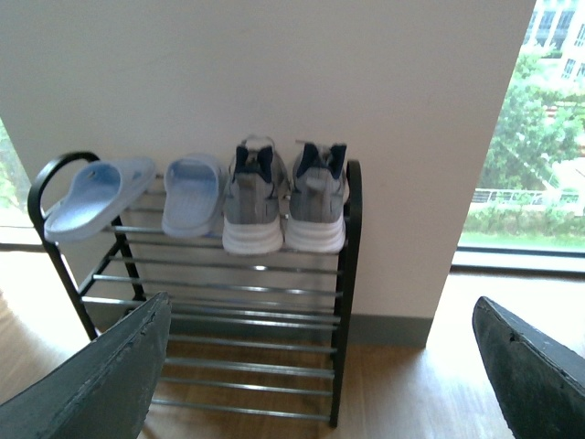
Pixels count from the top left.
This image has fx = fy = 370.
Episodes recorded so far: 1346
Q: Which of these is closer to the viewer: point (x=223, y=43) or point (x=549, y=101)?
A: Point (x=223, y=43).
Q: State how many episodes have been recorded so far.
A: 1346 episodes
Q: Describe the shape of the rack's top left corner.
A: It is a rounded, curving bend.
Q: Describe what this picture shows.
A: A dark slatted rack stands against a plain wall on a wooden floor, holding a pair of grey sneakers and a pair of pale slippers on top, with windows on either side and dark gripper fingers at the lower edges.
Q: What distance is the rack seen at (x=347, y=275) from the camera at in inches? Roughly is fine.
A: 20 inches.
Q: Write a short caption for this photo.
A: Footwear on a rack by the windows
